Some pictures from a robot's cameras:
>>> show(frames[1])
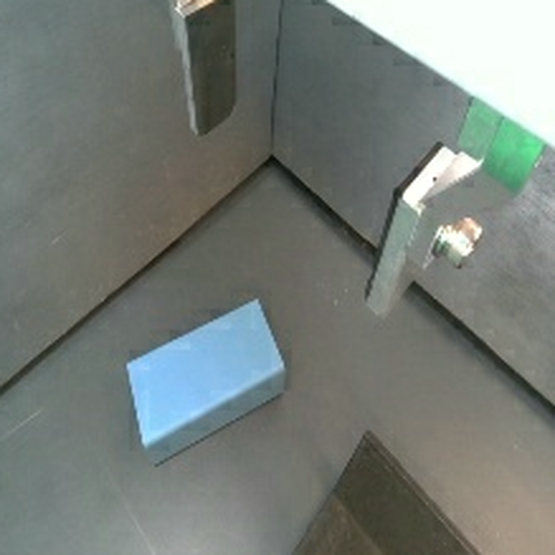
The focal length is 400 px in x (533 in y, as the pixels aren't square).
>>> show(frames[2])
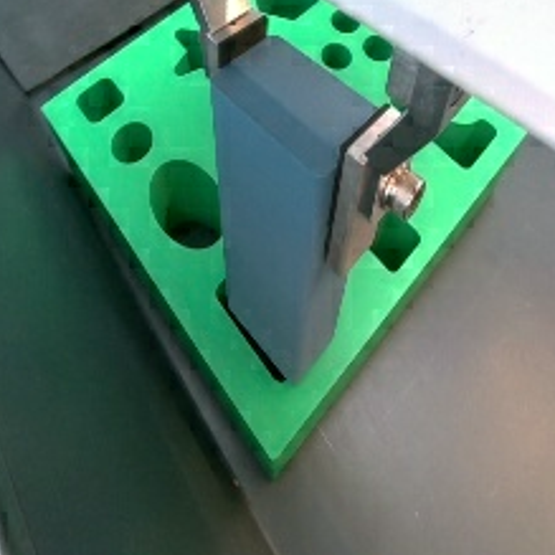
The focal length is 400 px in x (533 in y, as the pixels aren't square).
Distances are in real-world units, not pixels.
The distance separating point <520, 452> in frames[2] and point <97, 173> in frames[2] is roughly 28.0 cm.
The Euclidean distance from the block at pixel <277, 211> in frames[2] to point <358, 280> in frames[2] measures 9.1 cm.
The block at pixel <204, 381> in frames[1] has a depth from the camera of 26.9 cm.
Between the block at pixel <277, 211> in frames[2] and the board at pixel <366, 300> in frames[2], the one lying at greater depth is the board.
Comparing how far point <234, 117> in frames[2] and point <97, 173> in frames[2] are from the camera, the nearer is point <234, 117> in frames[2].
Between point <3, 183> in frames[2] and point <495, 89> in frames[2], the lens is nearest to point <495, 89> in frames[2].
